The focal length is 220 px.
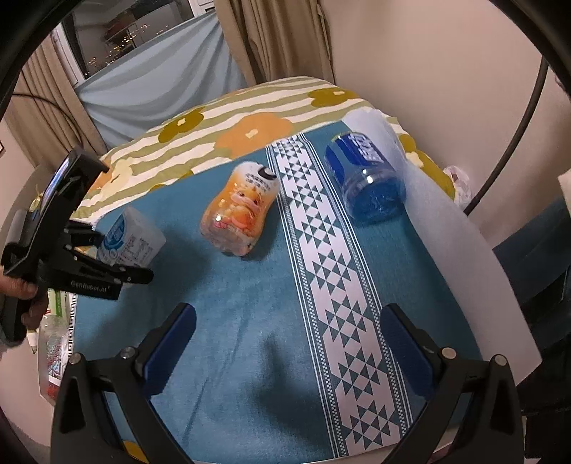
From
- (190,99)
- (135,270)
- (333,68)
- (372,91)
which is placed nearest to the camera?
(135,270)

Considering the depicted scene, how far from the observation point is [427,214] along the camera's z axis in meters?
0.160

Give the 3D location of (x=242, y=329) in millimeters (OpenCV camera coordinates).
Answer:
(-41, 80, 191)

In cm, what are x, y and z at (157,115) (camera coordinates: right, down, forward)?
(-88.7, -88.2, 111.7)

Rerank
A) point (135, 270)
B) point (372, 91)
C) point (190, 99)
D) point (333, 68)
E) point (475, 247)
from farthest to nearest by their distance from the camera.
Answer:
1. point (190, 99)
2. point (333, 68)
3. point (372, 91)
4. point (135, 270)
5. point (475, 247)

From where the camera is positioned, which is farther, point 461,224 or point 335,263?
point 335,263

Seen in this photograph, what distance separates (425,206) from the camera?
161 millimetres

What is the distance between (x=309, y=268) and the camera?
0.211m

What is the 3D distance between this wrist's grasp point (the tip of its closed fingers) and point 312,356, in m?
0.074

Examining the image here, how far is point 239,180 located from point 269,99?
2.779ft

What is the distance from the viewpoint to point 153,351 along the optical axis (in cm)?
6.5

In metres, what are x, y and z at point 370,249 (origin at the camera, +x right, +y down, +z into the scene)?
(0.084, 0.006, 0.209)

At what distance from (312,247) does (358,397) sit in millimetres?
151

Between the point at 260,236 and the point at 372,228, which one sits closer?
the point at 372,228

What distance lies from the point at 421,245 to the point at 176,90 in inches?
61.75

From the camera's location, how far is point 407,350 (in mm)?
77

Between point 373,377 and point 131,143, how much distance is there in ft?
4.475

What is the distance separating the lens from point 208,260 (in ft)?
0.781

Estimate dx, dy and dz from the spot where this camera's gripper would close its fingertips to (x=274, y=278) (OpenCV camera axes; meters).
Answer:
(-0.013, -0.002, 0.084)

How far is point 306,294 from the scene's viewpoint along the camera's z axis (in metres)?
0.198

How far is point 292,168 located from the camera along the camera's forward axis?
292mm

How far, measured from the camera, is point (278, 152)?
31.3 cm

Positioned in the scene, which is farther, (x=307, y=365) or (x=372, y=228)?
(x=372, y=228)

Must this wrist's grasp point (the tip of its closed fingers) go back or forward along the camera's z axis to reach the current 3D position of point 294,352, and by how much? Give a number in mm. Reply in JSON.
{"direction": "forward", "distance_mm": 43}

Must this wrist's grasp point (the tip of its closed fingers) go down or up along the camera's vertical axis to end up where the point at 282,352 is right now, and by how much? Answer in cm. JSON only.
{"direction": "down", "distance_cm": 5.8}

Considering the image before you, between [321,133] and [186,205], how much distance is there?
9.58 inches

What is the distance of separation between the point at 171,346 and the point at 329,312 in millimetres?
140
